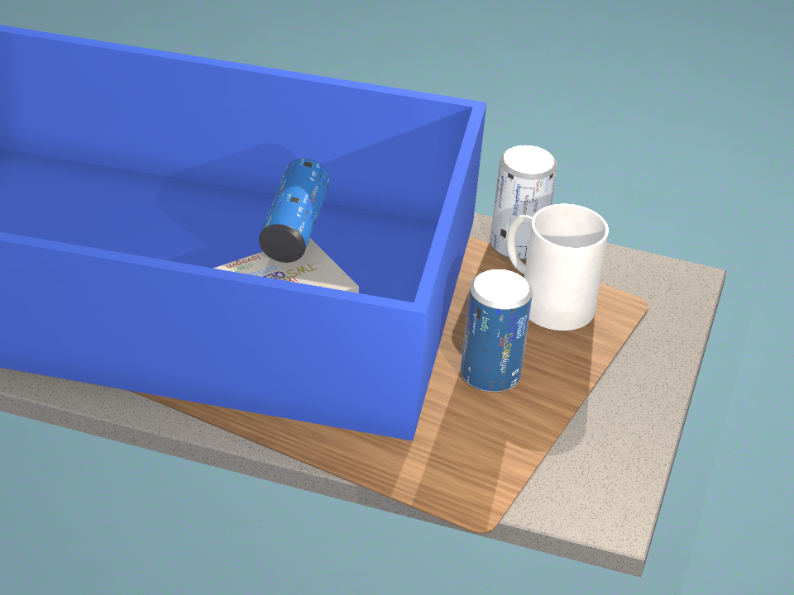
sensor-to-can at (x=294, y=211) distance = 7.2 feet
the mug at (x=562, y=264)–the can at (x=294, y=211) distance = 1.0 feet
the spot at (x=196, y=375) distance from lens = 6.8 feet
lens-to-mug at (x=562, y=264) distance = 7.1 feet
range to the spot at (x=223, y=66) = 7.5 feet
depth to the spot at (x=273, y=245) = 7.2 feet
